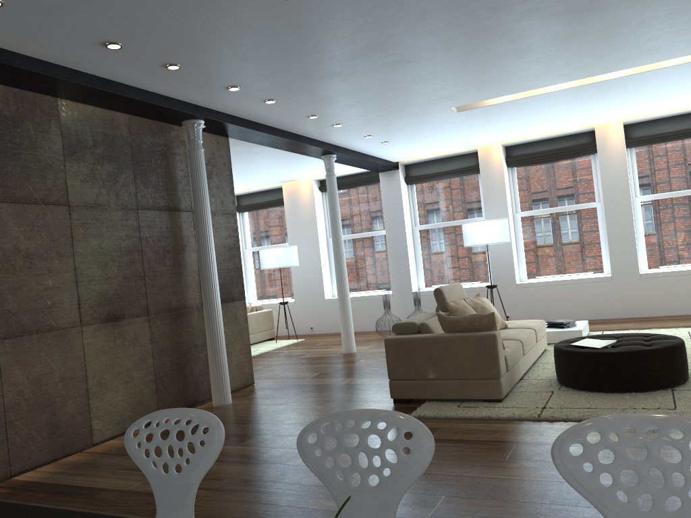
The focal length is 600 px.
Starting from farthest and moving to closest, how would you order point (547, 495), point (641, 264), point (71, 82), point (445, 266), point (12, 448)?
point (445, 266), point (641, 264), point (71, 82), point (12, 448), point (547, 495)

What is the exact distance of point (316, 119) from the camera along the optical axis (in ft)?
22.9

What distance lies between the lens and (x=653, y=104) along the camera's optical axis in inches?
320

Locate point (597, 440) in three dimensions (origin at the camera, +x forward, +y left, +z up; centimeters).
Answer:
(377, -159, -115)

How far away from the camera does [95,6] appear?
3.64m

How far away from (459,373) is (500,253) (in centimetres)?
536

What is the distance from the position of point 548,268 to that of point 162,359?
6.73 m

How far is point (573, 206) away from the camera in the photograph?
9.77 meters

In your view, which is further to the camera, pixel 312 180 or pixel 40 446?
pixel 312 180

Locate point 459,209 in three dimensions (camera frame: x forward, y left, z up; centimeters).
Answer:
(1066, -203, 88)

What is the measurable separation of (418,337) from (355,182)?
6571mm

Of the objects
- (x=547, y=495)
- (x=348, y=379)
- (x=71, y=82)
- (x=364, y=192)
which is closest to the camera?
(x=547, y=495)

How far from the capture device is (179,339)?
595cm

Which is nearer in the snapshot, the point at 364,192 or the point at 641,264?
the point at 641,264

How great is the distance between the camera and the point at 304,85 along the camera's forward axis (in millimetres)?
5654

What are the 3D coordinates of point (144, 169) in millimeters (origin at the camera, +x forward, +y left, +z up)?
(5768, 1935, 862)

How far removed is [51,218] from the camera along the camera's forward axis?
4.80 metres

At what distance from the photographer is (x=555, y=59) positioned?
565 cm

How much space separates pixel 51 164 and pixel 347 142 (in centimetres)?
442

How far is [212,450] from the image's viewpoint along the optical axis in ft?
6.23

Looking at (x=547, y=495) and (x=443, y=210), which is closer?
(x=547, y=495)

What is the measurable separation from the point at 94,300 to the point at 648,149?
8.29 meters

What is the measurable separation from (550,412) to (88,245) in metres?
3.97
